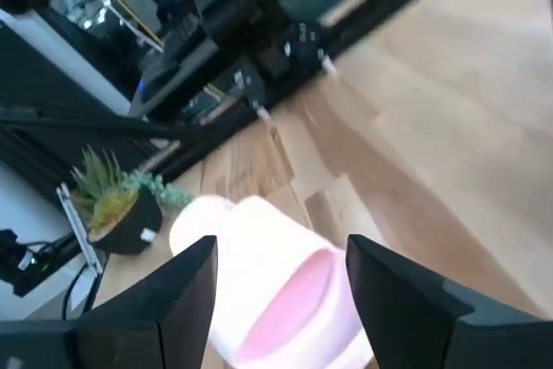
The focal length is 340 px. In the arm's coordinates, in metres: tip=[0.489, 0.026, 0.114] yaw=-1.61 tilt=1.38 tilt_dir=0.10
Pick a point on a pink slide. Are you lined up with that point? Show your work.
Pink slide: pixel (288, 335)
Where the gripper would land if it went straight down: below the picture
Offset right in the picture ≈ -0.059 m
Offset up in the picture ≈ 0.041 m
Picture right, in the arm's axes = (cos(yaw), sin(yaw)) = (cos(-1.61), sin(-1.61)) = (-0.039, -0.999)
Picture up, in the arm's axes = (-sin(yaw), cos(yaw)) = (0.999, -0.039)
Move = offset right · picture right + offset up · picture up = -0.059 · (-0.039, -0.999) + 0.041 · (0.999, -0.039) = (0.043, 0.057) m
New position = tip + move = (0.489, 0.026) + (0.043, 0.057) = (0.532, 0.083) m
Length of the move = √(0.043² + 0.057²) = 0.071 m
Lined up (within 0.02 m)? 0.071 ≥ 0.02, so no
